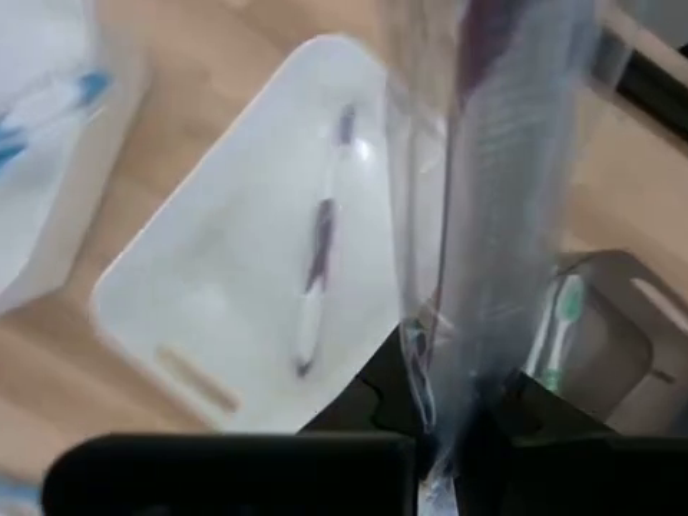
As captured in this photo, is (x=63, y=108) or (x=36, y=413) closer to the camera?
(x=63, y=108)

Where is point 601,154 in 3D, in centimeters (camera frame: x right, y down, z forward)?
(17.7, -7.2, 30.5)

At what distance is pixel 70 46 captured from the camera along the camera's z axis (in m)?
0.311

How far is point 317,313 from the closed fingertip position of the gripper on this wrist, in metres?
0.213

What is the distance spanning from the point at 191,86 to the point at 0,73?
117mm

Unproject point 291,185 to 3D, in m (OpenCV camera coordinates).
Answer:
(-0.034, -0.048, 0.313)

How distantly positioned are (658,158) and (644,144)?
15 mm

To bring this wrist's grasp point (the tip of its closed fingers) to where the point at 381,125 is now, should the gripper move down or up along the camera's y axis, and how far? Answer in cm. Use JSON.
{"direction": "up", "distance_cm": 10.5}

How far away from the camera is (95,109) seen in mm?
255

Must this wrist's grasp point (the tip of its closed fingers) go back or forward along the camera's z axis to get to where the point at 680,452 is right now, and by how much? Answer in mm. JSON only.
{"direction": "back", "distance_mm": 75}

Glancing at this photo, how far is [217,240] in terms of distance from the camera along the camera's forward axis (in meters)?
0.321

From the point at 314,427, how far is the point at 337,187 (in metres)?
0.256

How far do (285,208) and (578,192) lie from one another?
0.658ft

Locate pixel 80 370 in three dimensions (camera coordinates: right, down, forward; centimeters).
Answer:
(-17.9, 7.7, 33.5)

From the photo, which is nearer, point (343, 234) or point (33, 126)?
point (33, 126)

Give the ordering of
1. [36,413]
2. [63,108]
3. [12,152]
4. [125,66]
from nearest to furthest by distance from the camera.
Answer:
[63,108] → [12,152] → [125,66] → [36,413]

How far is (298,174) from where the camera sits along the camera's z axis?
12.29 inches

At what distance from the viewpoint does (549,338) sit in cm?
30.1

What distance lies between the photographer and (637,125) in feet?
0.991

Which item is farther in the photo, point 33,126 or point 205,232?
point 205,232

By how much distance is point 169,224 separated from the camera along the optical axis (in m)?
0.264

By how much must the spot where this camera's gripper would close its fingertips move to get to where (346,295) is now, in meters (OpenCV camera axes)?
(-0.018, 0.007, 0.210)

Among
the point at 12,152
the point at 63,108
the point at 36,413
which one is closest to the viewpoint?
the point at 63,108

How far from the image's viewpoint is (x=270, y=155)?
0.303 m

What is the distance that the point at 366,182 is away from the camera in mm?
310

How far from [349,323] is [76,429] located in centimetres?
20.4

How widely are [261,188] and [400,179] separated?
0.300 feet
